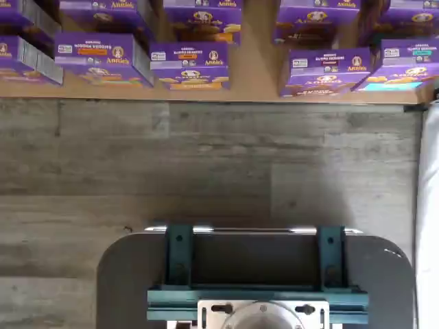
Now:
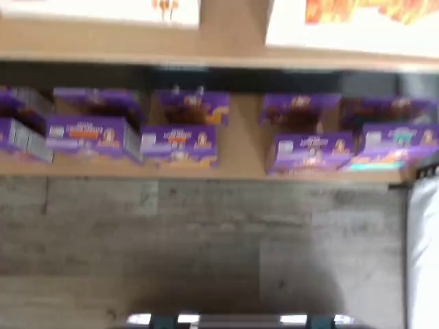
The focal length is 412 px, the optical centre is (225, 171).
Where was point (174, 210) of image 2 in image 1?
[186, 134]
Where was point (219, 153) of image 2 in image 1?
[230, 74]
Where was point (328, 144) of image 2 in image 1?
[344, 62]
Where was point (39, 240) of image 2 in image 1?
[55, 162]
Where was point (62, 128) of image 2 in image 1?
[70, 45]
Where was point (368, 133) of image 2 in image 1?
[386, 50]
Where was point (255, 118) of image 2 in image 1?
[268, 36]
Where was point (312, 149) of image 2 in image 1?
[327, 67]
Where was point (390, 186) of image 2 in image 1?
[406, 108]
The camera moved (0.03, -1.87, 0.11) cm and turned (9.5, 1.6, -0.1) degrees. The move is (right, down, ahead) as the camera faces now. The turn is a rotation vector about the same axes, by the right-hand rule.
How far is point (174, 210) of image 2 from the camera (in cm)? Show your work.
Same point in image 1: (186, 134)
Lens distortion: small
Without the rotation = (186, 134) rotated by (-9.5, -1.6, 0.1) degrees = (174, 202)
Parallax in y = 202 − 210 = -8 px, too small to triangulate
Estimated depth ≈ 99.9 cm
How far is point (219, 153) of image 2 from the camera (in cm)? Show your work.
Same point in image 1: (230, 74)
Lens distortion: small
Without the rotation = (230, 74) rotated by (-9.5, -1.6, 0.1) degrees = (219, 144)
Parallax in y = 144 − 153 = -9 px, too small to triangulate
Estimated depth ≈ 93.1 cm
